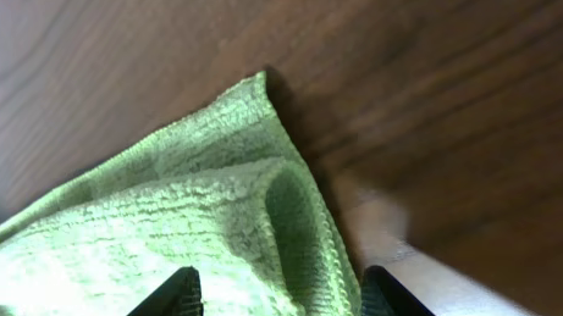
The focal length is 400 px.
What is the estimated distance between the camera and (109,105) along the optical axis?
0.186 metres

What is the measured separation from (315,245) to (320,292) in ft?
0.045

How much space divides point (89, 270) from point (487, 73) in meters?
0.175

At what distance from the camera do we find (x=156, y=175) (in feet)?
0.541

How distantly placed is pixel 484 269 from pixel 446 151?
0.100 feet

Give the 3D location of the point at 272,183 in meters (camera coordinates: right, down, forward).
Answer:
(-0.003, 0.008, 0.117)

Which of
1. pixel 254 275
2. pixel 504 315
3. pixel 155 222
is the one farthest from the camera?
pixel 155 222

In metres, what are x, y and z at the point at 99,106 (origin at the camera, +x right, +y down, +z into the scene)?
(-0.089, -0.025, 0.191)

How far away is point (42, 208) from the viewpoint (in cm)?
23.4

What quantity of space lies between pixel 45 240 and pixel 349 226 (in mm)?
157

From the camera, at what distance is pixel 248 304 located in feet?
0.415

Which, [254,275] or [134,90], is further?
[134,90]

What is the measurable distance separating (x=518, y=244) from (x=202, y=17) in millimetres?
121

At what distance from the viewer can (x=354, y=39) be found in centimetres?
11.0

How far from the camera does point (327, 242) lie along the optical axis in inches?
4.62

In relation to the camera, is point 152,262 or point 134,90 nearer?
point 152,262

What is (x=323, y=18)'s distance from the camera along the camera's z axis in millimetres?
115

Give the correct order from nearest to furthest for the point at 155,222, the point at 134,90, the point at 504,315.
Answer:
the point at 504,315
the point at 155,222
the point at 134,90

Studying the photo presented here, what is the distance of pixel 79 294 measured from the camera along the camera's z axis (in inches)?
7.65

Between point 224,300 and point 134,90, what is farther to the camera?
point 134,90

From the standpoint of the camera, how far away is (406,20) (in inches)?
3.98

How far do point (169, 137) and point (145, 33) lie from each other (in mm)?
46

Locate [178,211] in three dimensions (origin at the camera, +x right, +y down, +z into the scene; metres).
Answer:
(-0.034, 0.018, 0.132)
